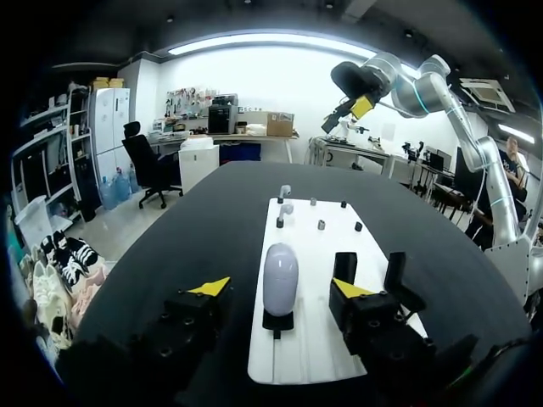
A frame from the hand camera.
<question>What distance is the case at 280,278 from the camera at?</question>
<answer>0.1 m</answer>
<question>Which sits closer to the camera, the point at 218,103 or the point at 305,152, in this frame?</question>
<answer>the point at 218,103</answer>
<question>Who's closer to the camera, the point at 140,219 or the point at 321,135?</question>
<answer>the point at 140,219</answer>
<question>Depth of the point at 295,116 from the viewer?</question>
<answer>2.7 m</answer>
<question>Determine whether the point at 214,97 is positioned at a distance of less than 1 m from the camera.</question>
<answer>nope</answer>
